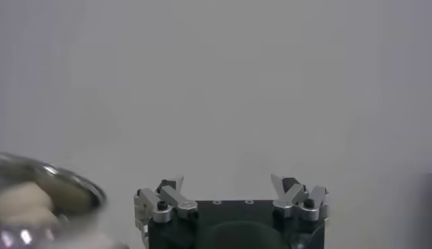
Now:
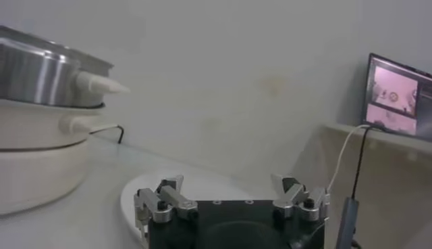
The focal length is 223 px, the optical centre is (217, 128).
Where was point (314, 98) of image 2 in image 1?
[369, 214]
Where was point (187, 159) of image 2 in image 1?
out of view
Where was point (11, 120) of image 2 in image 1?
out of view
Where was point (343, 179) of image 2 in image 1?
out of view
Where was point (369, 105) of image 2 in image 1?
out of view
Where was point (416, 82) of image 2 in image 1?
out of view
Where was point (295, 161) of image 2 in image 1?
out of view
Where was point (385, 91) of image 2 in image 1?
out of view
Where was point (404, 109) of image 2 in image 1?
out of view
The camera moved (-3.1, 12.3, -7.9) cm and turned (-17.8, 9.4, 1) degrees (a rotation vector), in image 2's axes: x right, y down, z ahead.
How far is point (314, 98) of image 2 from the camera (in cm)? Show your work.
Match in image 1: (369, 214)
Lens distortion: small
Without the rotation = (369, 214) rotated by (17.8, -9.4, -1) degrees = (314, 135)
Shift in y = 135 - 98 = 37 px
Pixels from centre = 135 - 128 = 7 px
Depth = (focal length * move down - pixels from centre * move ahead) / shift = (223 * 12.3 - 7 * (-7.9)) / 37 = (2742.9 - (-55.3)) / 37 = 2798.2 / 37 = 75.6 cm
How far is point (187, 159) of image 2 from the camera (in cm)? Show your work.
Match in image 1: out of view, so can't triangulate
Estimated depth ≈ 71.7 cm
